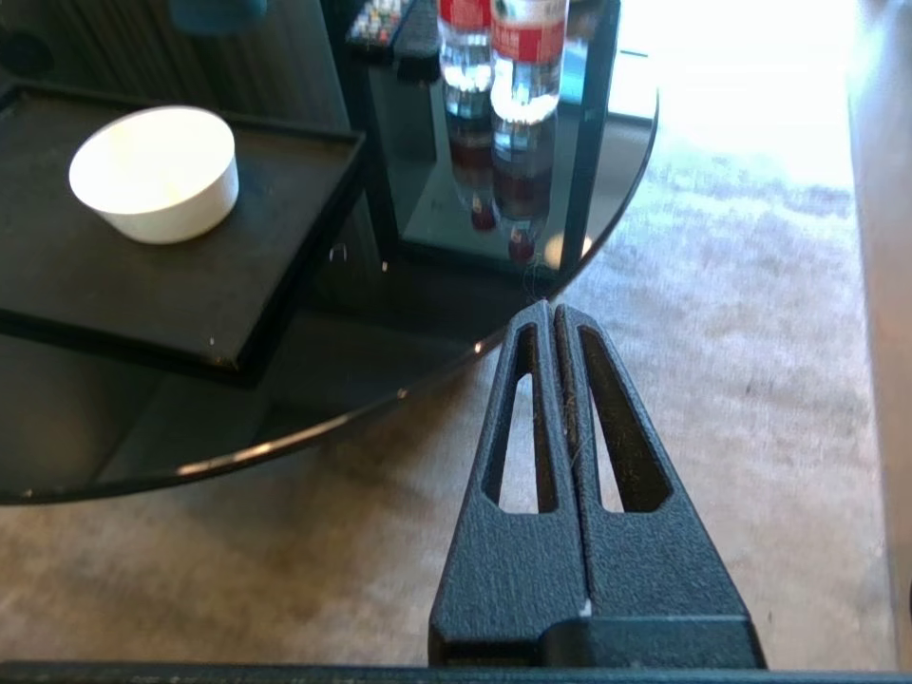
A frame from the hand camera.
Since the tray at 15,267 won't move, the white dish at 155,164 must go to the left in the image to meet it.
For the tray at 15,267 versus the white dish at 155,164 in the camera frame, the vertical direction is down.
